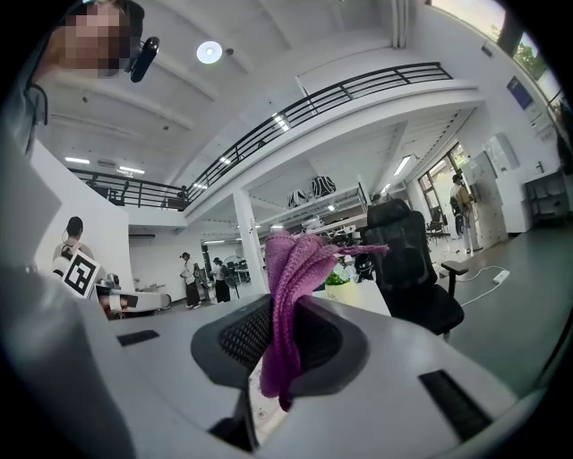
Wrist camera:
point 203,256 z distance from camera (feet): 15
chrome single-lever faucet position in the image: Not in the image
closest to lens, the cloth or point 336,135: cloth
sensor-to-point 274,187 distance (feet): 11
